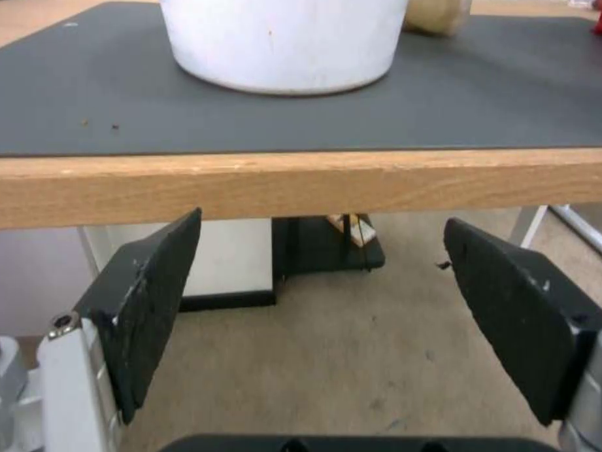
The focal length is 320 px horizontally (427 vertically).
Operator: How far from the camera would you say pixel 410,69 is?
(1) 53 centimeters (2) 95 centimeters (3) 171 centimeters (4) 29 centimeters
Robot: (4)
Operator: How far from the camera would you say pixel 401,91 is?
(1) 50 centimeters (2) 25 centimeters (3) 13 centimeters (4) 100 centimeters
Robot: (2)
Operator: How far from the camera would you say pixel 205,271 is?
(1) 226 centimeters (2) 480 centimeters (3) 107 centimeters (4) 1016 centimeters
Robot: (3)
